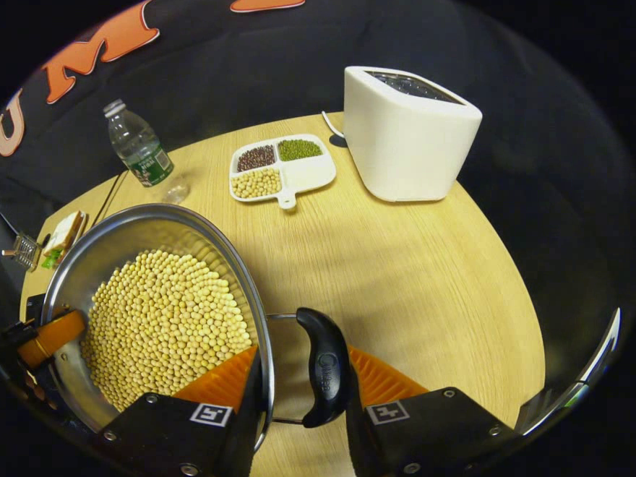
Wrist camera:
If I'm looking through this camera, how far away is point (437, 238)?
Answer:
about 26.5 centimeters
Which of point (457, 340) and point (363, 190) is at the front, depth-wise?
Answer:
point (457, 340)
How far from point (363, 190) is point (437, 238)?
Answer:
about 12.0 centimeters
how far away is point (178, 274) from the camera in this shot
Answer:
about 19.3 centimeters
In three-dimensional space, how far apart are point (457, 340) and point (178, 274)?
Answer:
about 28.9 centimeters
